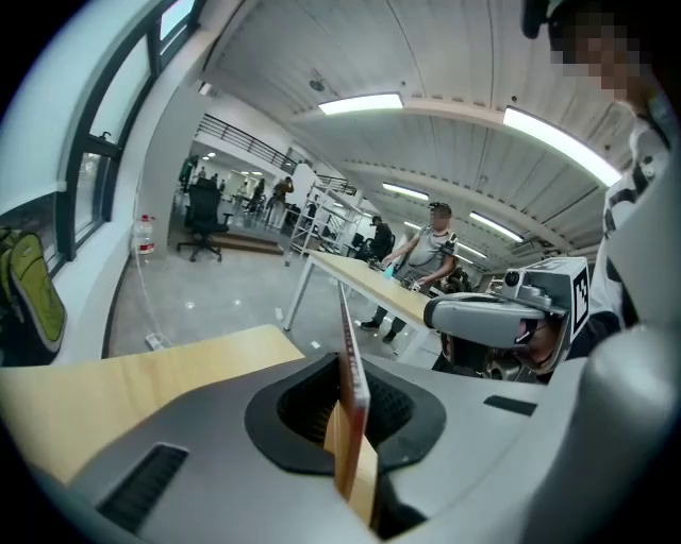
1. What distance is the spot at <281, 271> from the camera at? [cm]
Estimated at 249.8 centimetres.
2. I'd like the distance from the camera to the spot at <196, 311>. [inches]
That's 39.4 inches.
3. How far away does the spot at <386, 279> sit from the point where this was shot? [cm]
Somewhere near 141.1 centimetres.
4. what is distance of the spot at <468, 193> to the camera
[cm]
The camera is 240.4 centimetres from the spot at <468, 193>.
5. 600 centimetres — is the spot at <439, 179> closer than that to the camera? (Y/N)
Y
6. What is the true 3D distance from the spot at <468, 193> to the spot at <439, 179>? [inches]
Somewhere around 25.1 inches.
